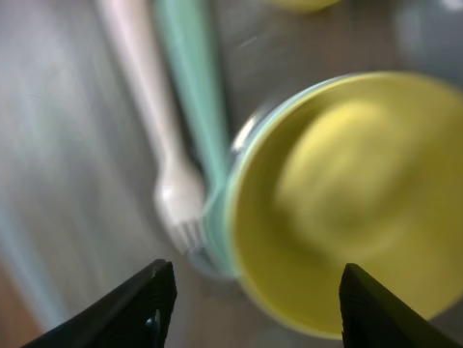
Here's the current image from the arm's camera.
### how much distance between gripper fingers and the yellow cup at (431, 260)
around 11.3 centimeters

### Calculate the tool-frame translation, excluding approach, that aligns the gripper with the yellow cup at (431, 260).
right: 9.1 centimeters and down: 3.7 centimeters

